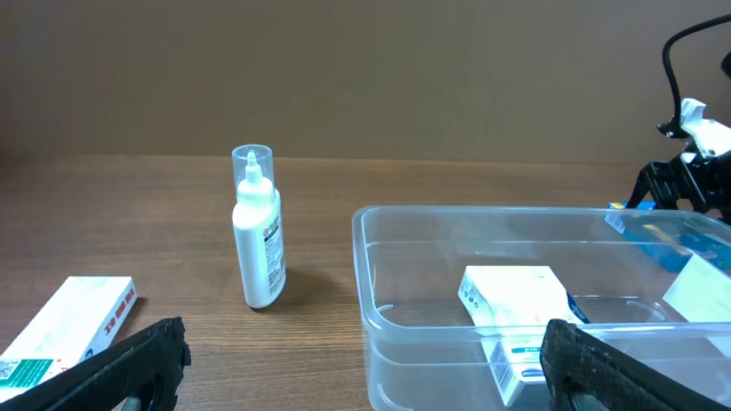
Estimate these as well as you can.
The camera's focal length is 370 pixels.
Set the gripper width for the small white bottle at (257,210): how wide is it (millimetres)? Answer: Just about 37 millimetres.
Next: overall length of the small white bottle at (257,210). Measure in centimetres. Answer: Best guess, 13.9 centimetres.
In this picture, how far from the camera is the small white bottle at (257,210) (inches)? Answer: That's 11.3 inches.
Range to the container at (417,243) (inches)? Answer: Somewhere near 12.4 inches.
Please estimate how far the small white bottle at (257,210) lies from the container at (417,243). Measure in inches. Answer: 5.3 inches or so.
